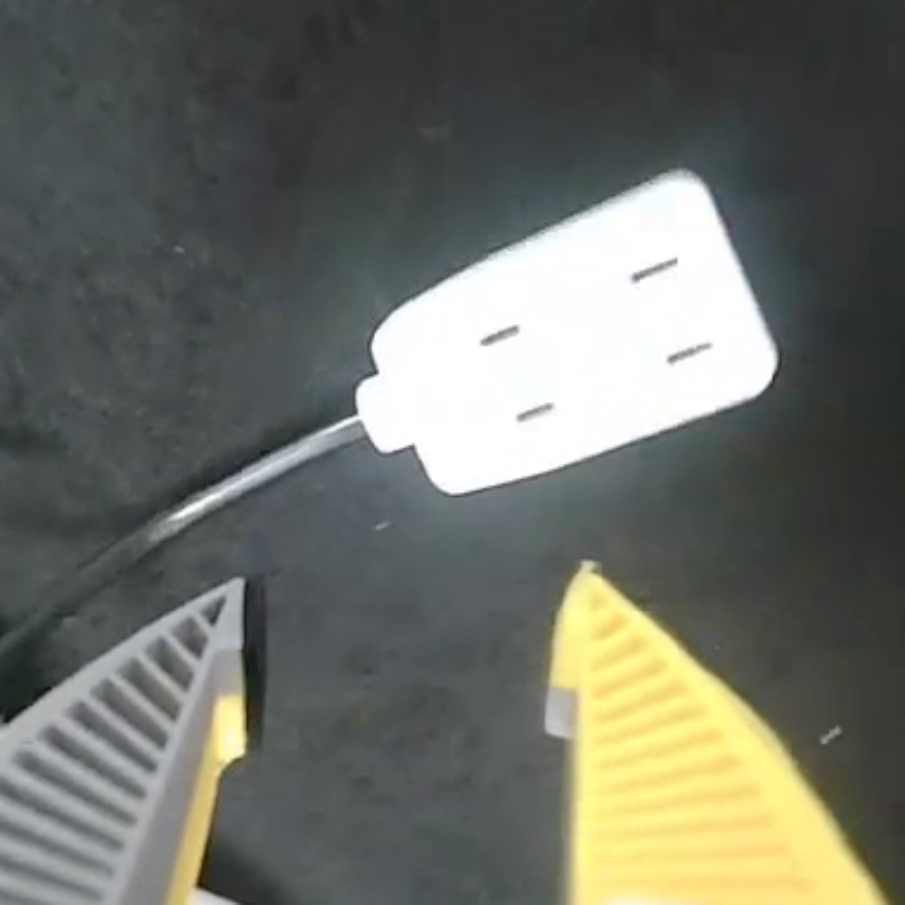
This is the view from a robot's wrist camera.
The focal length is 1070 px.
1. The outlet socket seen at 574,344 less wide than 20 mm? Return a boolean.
false
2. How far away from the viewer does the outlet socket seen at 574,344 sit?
143 mm
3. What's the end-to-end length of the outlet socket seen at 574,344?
56 mm
